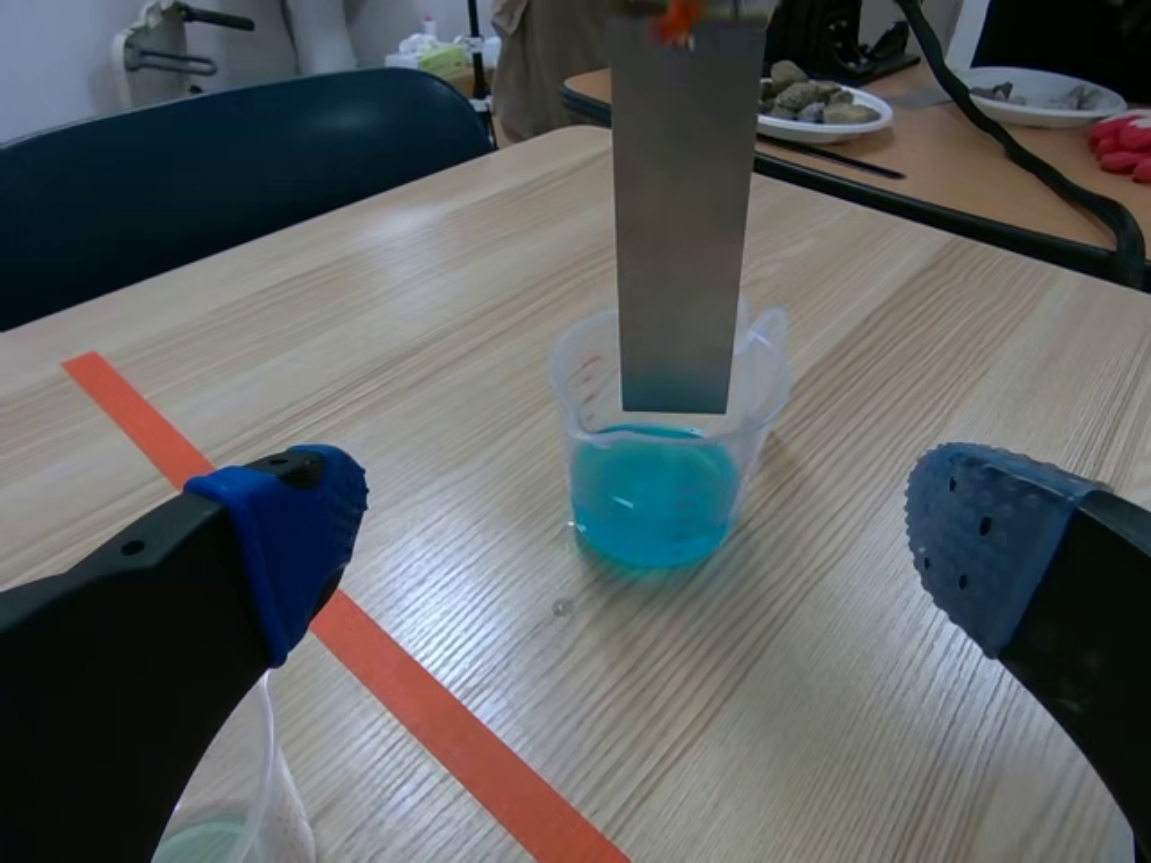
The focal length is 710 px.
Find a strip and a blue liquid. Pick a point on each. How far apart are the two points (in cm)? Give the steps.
Strip: at (509, 790), depth ≈ 24.0 cm
Blue liquid: at (653, 502), depth ≈ 27.8 cm
Offset across the image ≈ 10.9 cm
Depth offset = 27.8 − 24.0 = 3.8 cm
Straight-line distance = √(offset across the image² + depth offset²) = √(10.9² + 3.8²) = 11.5 cm
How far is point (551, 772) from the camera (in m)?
0.244
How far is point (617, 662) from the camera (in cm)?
27.7
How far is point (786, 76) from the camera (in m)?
0.730
